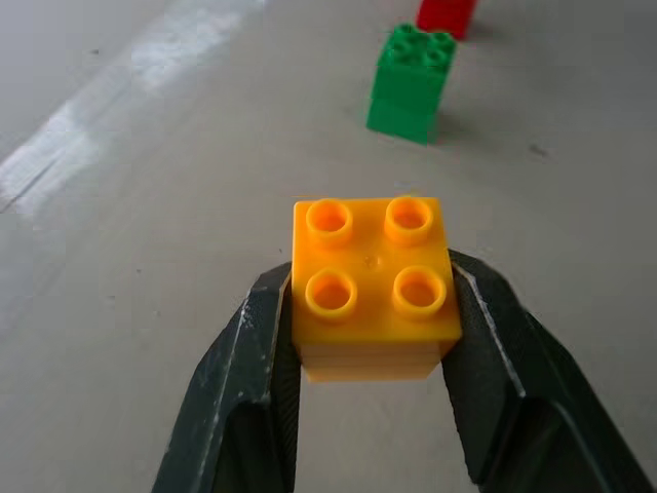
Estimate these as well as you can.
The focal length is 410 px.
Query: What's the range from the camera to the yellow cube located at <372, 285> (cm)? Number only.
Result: 8.3
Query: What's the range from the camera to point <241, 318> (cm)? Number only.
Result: 7.2
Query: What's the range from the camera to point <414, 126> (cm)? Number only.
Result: 19.4
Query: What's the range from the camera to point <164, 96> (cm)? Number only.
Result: 21.2
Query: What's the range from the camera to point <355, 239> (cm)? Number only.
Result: 8.9
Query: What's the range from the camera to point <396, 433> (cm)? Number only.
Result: 10.8
